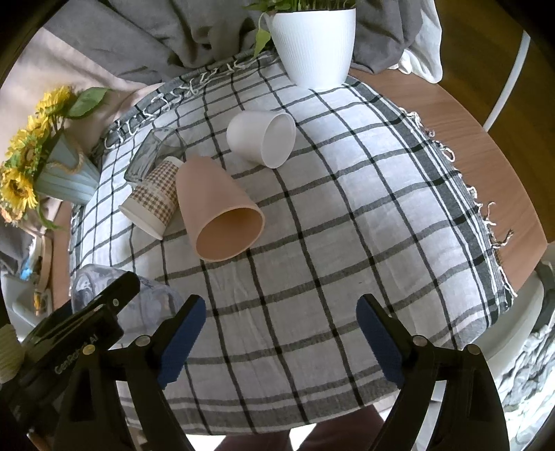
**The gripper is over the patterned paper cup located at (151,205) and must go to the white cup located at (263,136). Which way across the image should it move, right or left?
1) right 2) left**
1) right

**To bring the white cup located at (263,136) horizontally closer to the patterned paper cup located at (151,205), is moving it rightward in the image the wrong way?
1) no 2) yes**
2) yes

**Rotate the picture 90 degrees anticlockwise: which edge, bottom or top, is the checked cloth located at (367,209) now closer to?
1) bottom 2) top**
2) top

